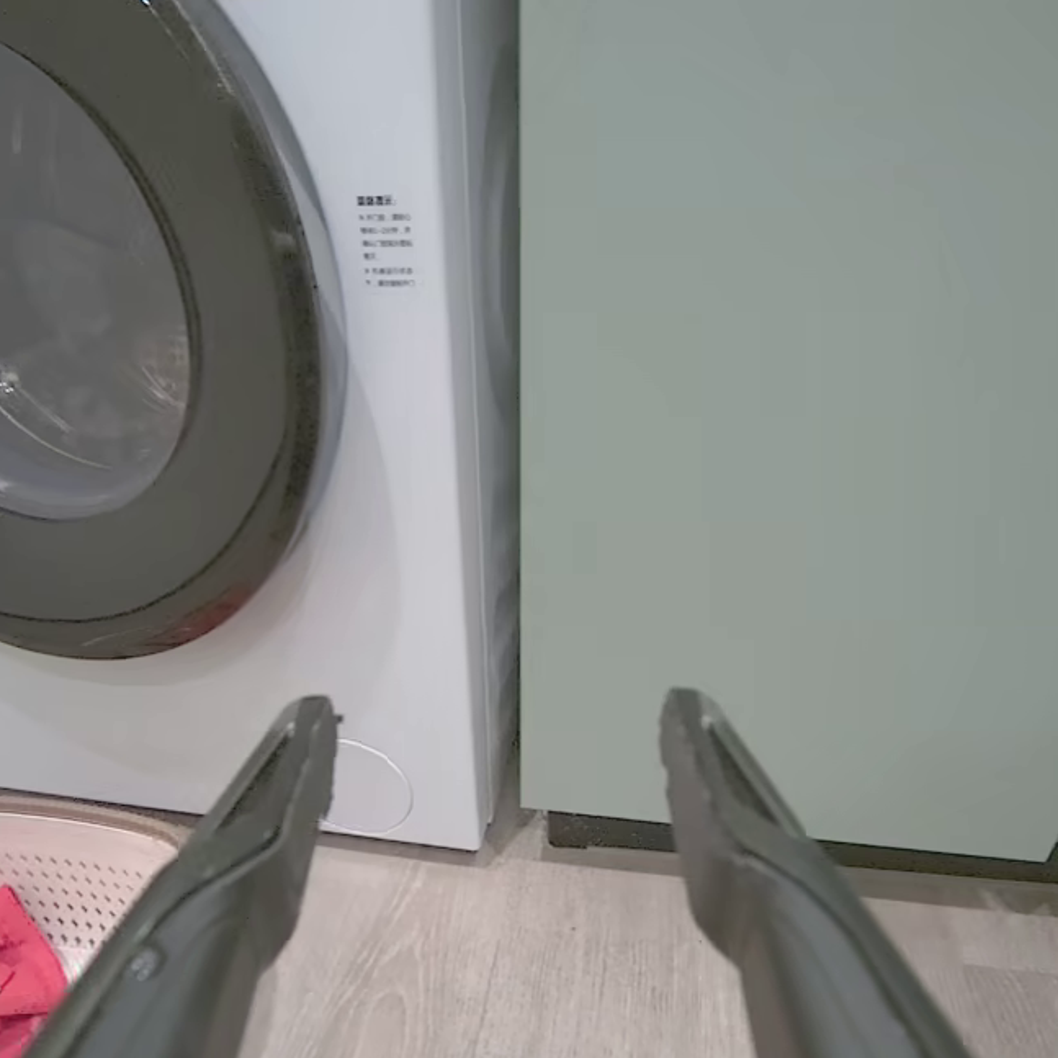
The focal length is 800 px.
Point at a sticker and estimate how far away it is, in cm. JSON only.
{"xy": [386, 246], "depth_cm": 44.2}
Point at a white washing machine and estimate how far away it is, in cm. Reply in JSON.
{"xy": [74, 246], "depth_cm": 50.3}
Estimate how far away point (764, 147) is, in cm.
39.5
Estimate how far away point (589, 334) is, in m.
0.46
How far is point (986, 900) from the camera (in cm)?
67.7
